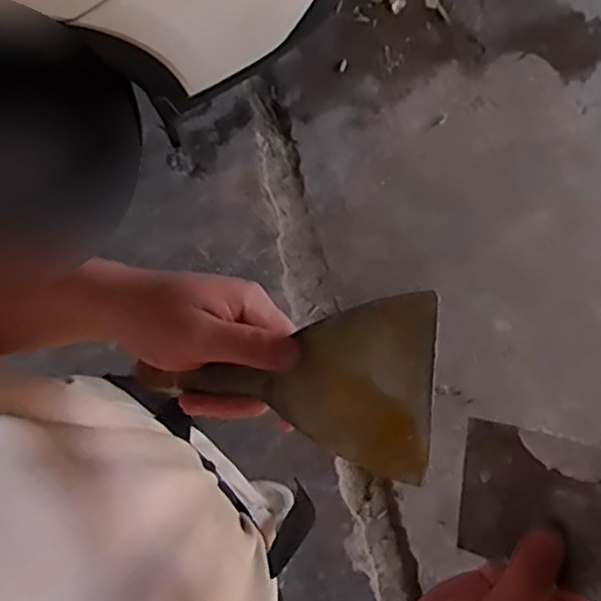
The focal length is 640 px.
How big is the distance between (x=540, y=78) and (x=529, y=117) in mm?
133

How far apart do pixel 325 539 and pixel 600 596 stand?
1.325 m

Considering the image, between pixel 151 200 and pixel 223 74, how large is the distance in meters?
0.528

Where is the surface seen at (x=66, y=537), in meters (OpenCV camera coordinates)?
(-0.122, 0.123, 0.334)

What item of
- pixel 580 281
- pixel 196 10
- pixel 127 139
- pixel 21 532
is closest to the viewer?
pixel 21 532

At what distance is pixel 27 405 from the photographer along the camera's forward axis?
0.405 meters

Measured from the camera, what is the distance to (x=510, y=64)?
6.090 ft

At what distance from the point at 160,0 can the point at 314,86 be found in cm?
87.2

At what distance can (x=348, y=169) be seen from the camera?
5.894 feet

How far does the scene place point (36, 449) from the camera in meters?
0.362

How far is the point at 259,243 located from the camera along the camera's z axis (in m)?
1.736

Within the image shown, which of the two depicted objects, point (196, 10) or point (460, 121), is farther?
point (460, 121)

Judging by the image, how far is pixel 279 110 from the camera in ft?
6.002

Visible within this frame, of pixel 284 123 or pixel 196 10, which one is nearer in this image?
pixel 196 10

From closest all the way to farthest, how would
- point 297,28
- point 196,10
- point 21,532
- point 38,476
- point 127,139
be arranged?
1. point 21,532
2. point 38,476
3. point 196,10
4. point 297,28
5. point 127,139

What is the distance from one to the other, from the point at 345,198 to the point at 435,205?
0.808 ft

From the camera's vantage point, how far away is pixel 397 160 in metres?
1.800

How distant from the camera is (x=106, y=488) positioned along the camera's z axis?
0.387m

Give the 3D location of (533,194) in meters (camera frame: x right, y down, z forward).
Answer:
(0.643, -0.292, 1.772)

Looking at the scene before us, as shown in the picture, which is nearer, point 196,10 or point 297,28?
point 196,10

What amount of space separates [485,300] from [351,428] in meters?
1.388

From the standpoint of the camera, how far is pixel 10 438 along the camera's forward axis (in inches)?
13.93

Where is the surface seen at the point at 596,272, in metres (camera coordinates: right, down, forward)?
(0.797, -0.076, 1.727)
